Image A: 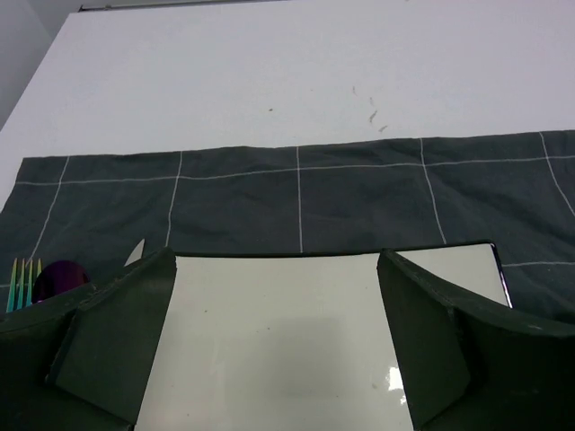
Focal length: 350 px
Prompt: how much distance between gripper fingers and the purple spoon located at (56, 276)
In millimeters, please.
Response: 159 mm.

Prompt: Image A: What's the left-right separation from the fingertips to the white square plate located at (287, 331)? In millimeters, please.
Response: Right: 5 mm.

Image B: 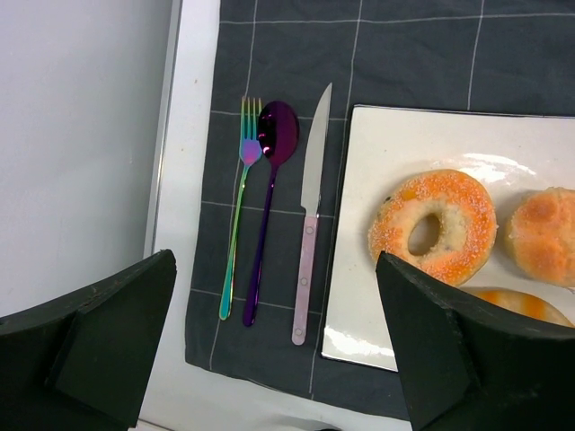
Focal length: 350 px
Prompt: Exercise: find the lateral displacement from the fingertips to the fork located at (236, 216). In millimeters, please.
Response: Left: 45 mm.

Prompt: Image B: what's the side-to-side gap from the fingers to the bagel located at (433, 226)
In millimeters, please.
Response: Right: 115 mm.

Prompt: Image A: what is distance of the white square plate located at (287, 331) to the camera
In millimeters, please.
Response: 208 mm.

